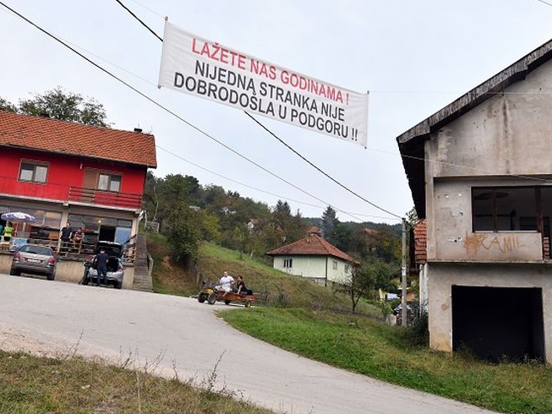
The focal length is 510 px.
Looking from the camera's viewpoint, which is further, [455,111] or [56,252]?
[56,252]

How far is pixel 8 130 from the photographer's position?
3462cm

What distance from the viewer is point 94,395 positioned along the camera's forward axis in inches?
247

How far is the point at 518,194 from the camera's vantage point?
17226 millimetres

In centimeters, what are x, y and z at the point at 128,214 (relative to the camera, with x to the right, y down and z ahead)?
(-983, 48, 3442)

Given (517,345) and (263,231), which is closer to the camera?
(517,345)

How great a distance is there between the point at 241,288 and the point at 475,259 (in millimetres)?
12196

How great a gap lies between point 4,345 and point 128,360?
6.64 feet

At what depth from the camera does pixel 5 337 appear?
914 cm

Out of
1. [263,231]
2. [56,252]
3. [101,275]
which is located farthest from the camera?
[263,231]

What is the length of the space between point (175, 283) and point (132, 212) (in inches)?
223

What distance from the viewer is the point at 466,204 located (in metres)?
15.5

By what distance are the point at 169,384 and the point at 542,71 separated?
14.2 metres

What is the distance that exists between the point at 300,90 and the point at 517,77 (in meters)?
9.28

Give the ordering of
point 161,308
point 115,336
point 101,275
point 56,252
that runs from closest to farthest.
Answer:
point 115,336
point 161,308
point 101,275
point 56,252

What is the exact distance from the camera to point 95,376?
7.04 m

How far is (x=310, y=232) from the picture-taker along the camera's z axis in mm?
65485

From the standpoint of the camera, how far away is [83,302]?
16.3 meters

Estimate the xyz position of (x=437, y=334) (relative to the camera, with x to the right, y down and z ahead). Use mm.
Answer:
(4583, 3611, 14493)

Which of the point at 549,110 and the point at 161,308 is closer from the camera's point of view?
the point at 549,110

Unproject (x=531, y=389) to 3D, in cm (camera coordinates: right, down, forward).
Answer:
(550, 394, 1095)

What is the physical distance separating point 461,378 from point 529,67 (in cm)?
953

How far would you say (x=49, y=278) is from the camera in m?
25.2
